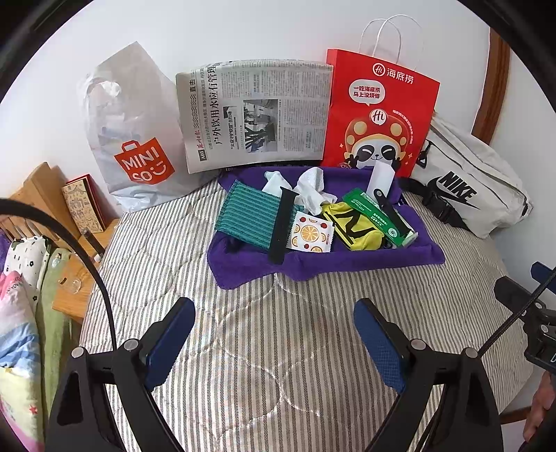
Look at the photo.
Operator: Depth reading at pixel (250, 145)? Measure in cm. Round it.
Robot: 37
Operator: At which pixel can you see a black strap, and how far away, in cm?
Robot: (282, 226), 30 centimeters
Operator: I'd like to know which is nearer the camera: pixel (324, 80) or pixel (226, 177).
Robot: pixel (324, 80)
